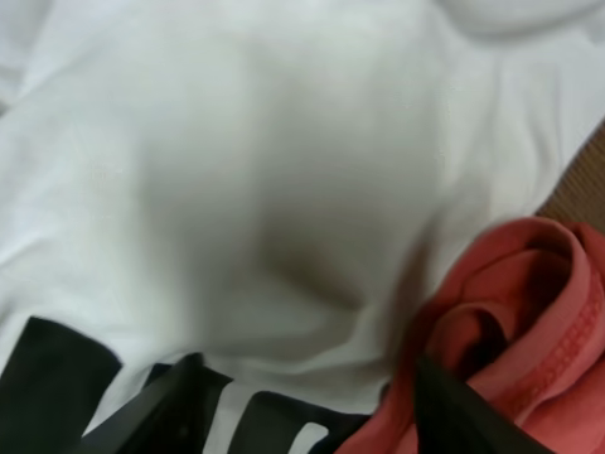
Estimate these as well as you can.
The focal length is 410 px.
### In this picture, how far from the camera is the point at [374, 397]?
1) 11.4 centimeters
2) 90.6 centimeters
3) 45.4 centimeters
4) 22.7 centimeters
1

### How far is the point at [521, 343] from me, looking through this camera?
1) 9.0 centimeters
2) 4.1 centimeters
1

### Compute the depth of the point at [503, 186] in camera coordinates.
1) 11.4 centimeters
2) 6.0 centimeters
1

### Say the depth of the point at [436, 154].
1) 10.3 centimeters
2) 5.9 centimeters
1

